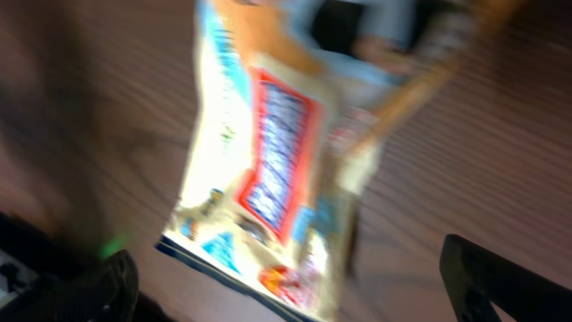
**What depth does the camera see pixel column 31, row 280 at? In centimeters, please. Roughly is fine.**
The depth is 31 centimeters.

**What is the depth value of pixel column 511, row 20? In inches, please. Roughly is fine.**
It's roughly 5 inches from the lens.

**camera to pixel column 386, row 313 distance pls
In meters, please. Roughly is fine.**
It's 0.21 meters away.

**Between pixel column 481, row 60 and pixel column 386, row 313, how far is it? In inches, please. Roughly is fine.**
That's roughly 7 inches.

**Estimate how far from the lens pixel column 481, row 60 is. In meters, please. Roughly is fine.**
Approximately 0.14 meters.

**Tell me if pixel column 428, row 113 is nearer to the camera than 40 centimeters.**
Yes

